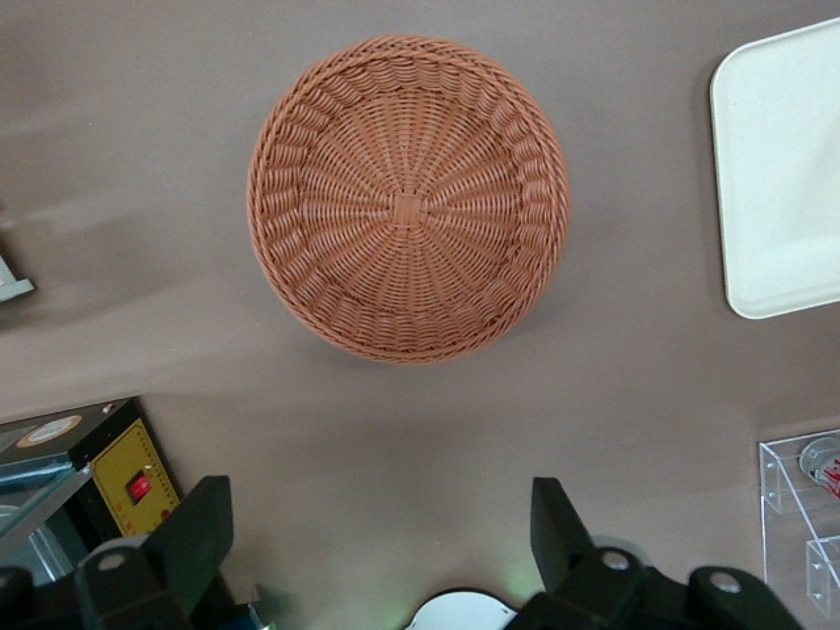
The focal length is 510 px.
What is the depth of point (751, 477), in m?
0.60
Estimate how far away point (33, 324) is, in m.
0.57
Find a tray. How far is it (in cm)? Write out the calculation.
Location: (781, 183)
Edges: (775, 36), (775, 315)
Size in the image = 315 - 36 = 279 px
Real size ≈ 26.6 cm
Distance = focal length * real size / size in the image = 510 * 26.6 / 279 = 48.6 cm
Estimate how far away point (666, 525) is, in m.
0.63
